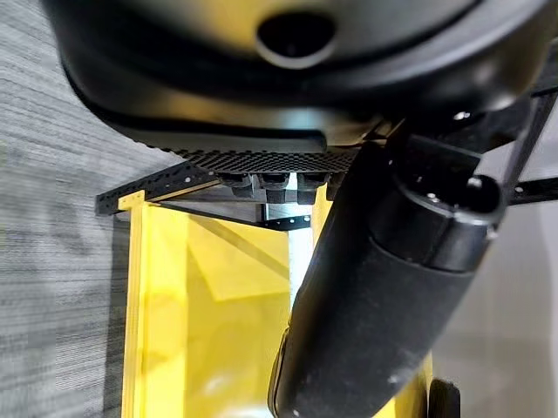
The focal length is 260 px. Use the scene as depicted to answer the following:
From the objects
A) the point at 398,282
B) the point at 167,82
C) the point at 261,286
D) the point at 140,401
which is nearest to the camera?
the point at 167,82

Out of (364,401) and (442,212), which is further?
(364,401)

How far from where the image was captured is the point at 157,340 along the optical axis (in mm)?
473

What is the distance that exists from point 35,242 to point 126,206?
17.6 cm

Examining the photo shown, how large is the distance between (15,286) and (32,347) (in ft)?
0.385

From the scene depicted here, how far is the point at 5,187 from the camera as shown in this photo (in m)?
0.463

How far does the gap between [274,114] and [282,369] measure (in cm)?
8.8

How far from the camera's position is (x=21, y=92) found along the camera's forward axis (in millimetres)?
488

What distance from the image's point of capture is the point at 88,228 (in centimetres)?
55.9

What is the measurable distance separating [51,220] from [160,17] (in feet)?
2.130

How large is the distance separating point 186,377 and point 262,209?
1.576 feet

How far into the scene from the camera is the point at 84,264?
548 millimetres

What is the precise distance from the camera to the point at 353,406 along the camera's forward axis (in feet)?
0.284

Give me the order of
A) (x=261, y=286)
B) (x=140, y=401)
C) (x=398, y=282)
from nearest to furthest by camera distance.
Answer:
(x=398, y=282), (x=140, y=401), (x=261, y=286)

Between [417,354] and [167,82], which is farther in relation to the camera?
[417,354]

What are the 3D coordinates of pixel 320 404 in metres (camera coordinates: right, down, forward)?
(0.010, 0.062, 0.089)

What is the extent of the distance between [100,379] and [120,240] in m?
0.293

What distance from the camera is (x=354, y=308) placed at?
0.260ft

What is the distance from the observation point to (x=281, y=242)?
77.9 centimetres

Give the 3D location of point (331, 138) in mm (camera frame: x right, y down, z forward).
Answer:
(10, -20, 66)

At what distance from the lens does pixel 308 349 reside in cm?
8.7

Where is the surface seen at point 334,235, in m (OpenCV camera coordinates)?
(0.013, 0.005, 0.080)

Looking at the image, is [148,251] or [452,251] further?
[148,251]
